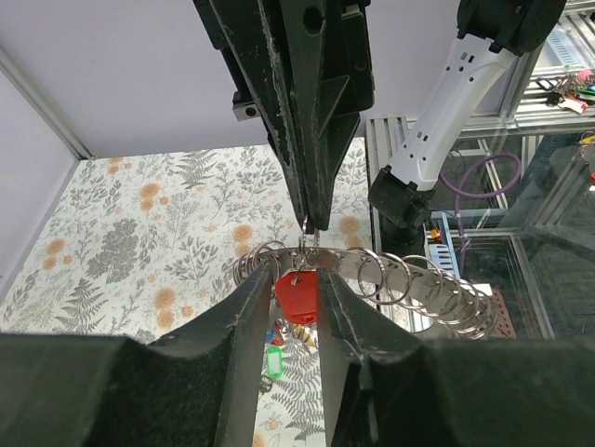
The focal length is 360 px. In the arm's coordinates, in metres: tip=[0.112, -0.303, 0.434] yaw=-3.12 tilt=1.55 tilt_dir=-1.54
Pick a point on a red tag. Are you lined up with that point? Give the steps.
Red tag: pixel (296, 298)
Where the gripper would land if it went straight down: (297, 296)
Error right in the picture ~ -0.001 m
Error up in the picture ~ 0.000 m
Picture right, in the arm's axes = (cos(yaw), sin(yaw)) = (cos(-3.12), sin(-3.12)) = (-1.000, -0.022)
Picture up, in the arm's axes = (-sin(yaw), cos(yaw)) = (0.022, -1.000)
Move = error right * picture right + error up * picture up = -0.001 * (-1.000, -0.022) + 0.000 * (0.022, -1.000) = (0.001, 0.000) m
Target = tip + move = (0.112, -0.303) + (0.001, 0.000) = (0.113, -0.303) m
Distance to move = sqrt(0.001**2 + 0.000**2) = 0.001 m
Lined up (within 0.02 m)? 0.001 < 0.02, so yes
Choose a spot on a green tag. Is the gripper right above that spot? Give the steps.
Green tag: pixel (273, 354)
Where the gripper would land if it went straight down: (297, 296)
Error right in the picture ~ -0.094 m
Error up in the picture ~ 0.114 m, after correcting for the viewing angle (in raw pixels, the point is below the landing spot)
Picture right, in the arm's axes = (cos(yaw), sin(yaw)) = (cos(-3.12), sin(-3.12)) = (-1.000, -0.022)
Picture up, in the arm's axes = (-sin(yaw), cos(yaw)) = (0.022, -1.000)
Move = error right * picture right + error up * picture up = -0.094 * (-1.000, -0.022) + 0.114 * (0.022, -1.000) = (0.097, -0.112) m
Target = tip + move = (0.112, -0.303) + (0.097, -0.112) = (0.209, -0.415) m
Distance to move = sqrt(0.097**2 + (-0.112)**2) = 0.148 m
Lined up (within 0.02 m)? 0.148 >= 0.02, so no
